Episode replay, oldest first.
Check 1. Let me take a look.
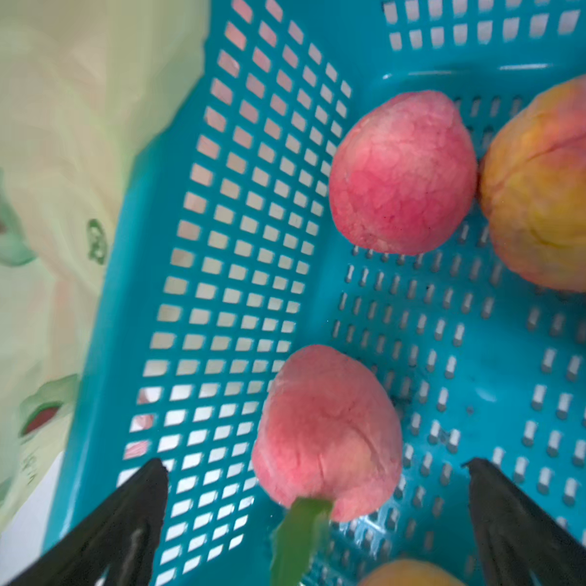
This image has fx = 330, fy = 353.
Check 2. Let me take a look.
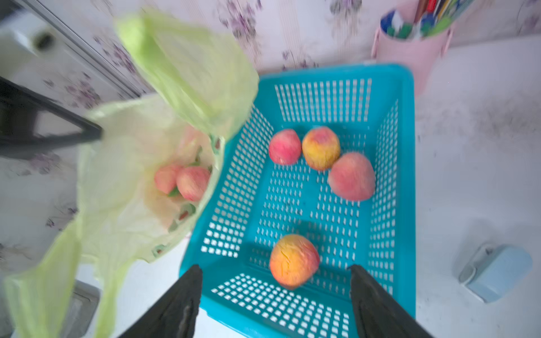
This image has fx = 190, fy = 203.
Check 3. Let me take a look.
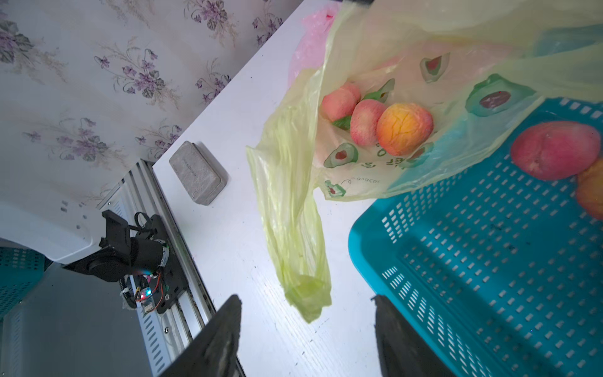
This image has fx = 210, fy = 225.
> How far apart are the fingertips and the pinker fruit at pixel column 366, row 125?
250 millimetres
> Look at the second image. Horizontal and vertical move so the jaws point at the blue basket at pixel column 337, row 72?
101 millimetres to the right and 80 millimetres up
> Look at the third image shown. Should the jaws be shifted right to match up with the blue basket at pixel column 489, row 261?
yes
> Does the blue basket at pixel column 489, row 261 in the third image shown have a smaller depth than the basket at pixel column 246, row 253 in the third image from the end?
no
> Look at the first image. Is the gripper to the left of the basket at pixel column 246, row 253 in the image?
no
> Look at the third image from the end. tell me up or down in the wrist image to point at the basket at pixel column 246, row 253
up
